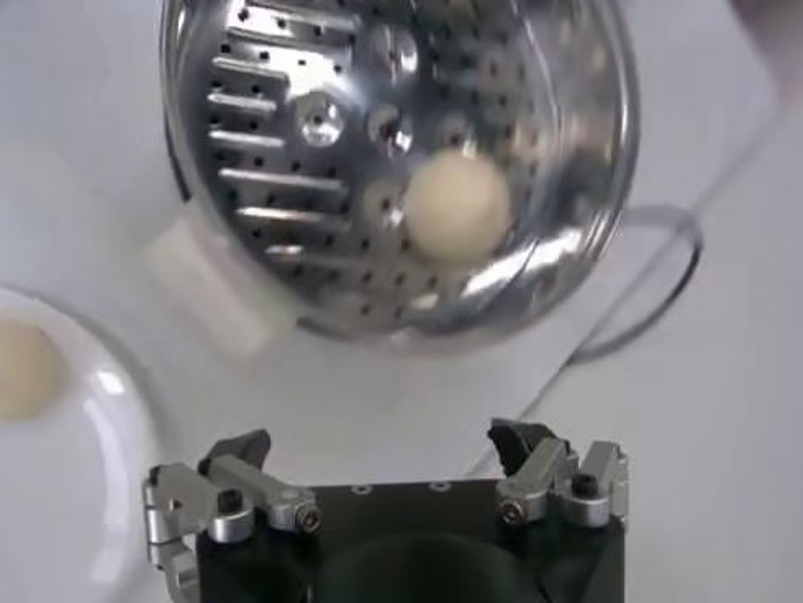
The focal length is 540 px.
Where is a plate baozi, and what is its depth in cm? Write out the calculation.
Position in the image: (0, 367)
Edge pixels: (5, 318), (5, 420)
Apparent span = 420 - 318 = 102 px
True span ≈ 8.2 cm
Depth = focal length × true span / apparent span = 540 × 8.2 / 102 = 43.4 cm
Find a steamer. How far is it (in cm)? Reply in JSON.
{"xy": [366, 149], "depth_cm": 37.3}
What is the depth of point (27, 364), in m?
0.43
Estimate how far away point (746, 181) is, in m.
0.66
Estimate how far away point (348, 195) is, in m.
0.37
